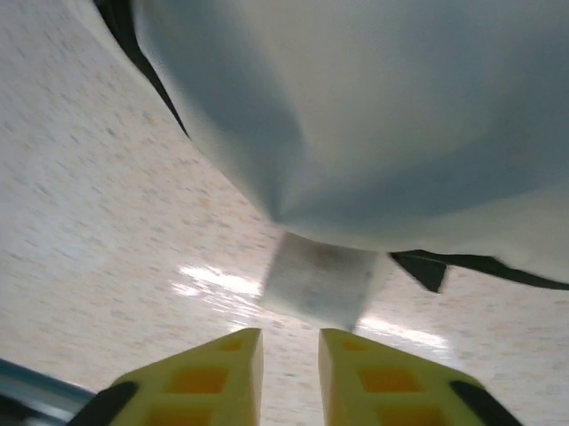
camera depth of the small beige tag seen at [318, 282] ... 6.2 inches
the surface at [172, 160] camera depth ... 8.5 inches
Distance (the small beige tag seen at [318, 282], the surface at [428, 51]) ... 4.0 inches
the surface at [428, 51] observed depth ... 4.7 inches
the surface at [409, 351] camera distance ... 8.1 inches
